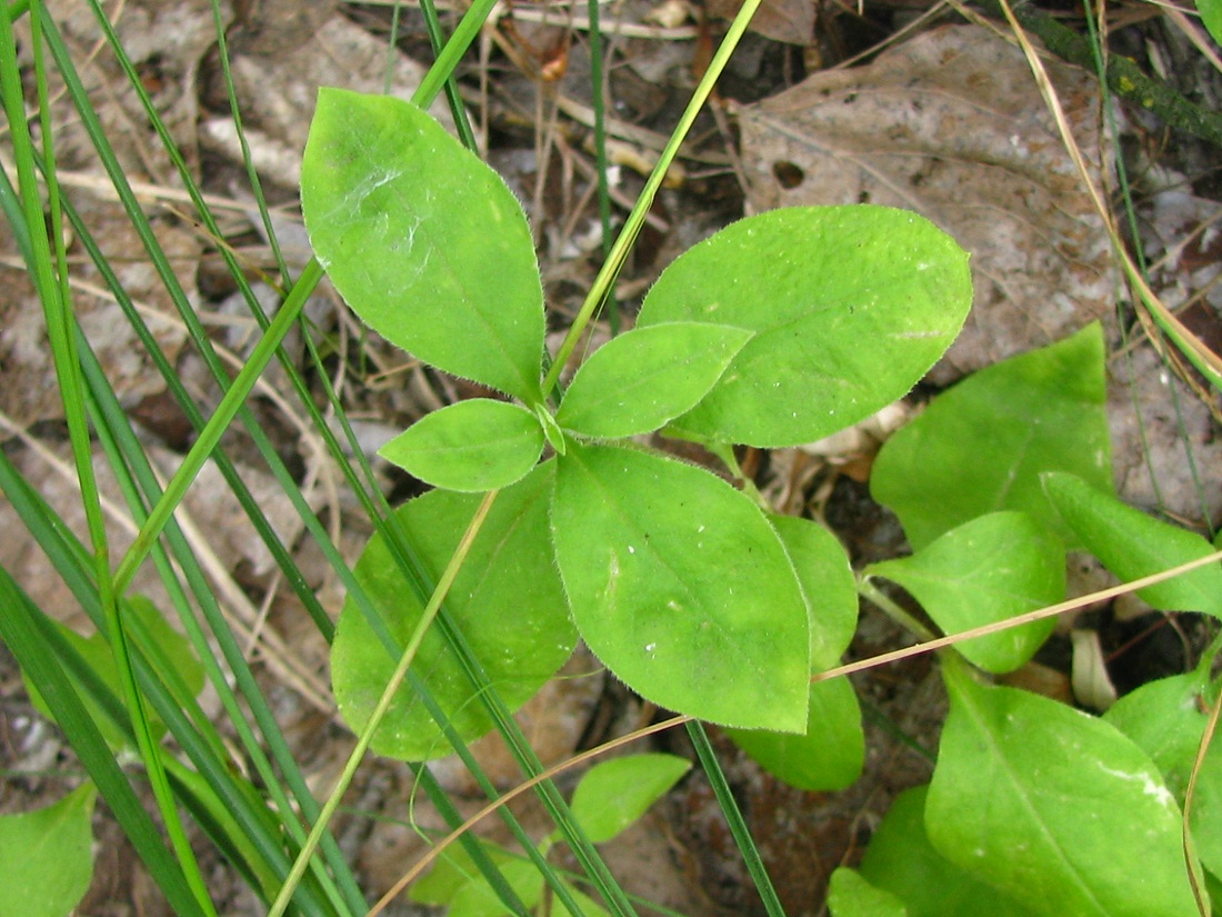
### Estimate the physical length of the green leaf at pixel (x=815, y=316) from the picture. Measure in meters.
Somewhere around 0.04 m.

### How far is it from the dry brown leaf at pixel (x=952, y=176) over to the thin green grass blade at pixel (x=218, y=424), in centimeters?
Around 13 cm.

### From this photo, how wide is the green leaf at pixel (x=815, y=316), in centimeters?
Something like 3 cm.

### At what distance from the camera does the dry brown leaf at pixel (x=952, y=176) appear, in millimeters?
The camera is 238 mm from the dry brown leaf at pixel (x=952, y=176).

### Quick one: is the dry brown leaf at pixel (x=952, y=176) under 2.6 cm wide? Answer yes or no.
no

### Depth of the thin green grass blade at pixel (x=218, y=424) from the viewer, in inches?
Roughly 7 in from the viewpoint.

